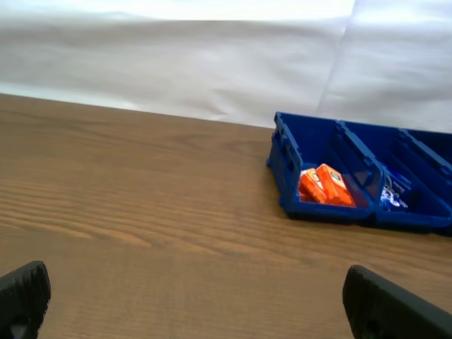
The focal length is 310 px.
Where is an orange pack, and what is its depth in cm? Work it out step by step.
Position in the image: (338, 194)
Edge pixels: (323, 163), (340, 204)
Span in pixels = sqrt((340 - 323)^2 + (204 - 163)^2) = 44 px
Physical span: about 5.6 cm
Distance = focal length * physical span / span in pixels = 310 * 5.6 / 44 = 39.5 cm
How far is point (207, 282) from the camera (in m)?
0.291
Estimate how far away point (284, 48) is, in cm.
52.6
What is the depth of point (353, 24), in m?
0.500
